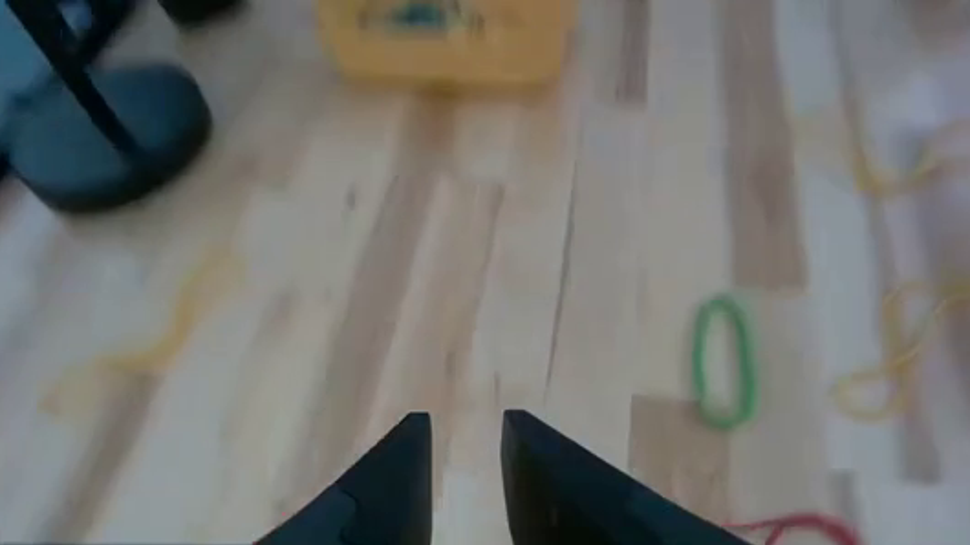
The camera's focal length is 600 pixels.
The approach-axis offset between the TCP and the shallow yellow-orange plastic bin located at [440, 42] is 0.36 meters.
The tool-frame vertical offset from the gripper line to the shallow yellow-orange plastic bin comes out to 0.11 meters up.
